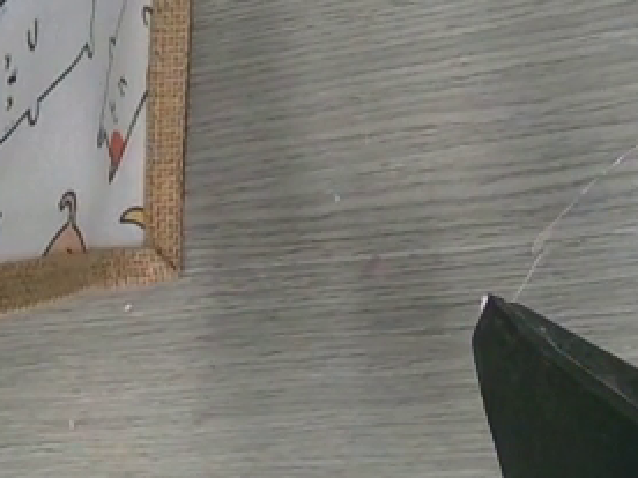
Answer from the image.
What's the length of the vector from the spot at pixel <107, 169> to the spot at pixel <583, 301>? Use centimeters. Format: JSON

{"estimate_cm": 14.0}

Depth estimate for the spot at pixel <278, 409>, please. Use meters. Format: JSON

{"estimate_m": 0.286}

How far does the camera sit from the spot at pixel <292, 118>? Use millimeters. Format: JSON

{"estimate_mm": 279}

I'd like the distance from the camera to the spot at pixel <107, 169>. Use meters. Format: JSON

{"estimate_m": 0.241}

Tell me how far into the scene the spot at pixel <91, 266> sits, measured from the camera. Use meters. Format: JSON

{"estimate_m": 0.243}

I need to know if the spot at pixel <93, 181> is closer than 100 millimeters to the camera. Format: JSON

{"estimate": false}

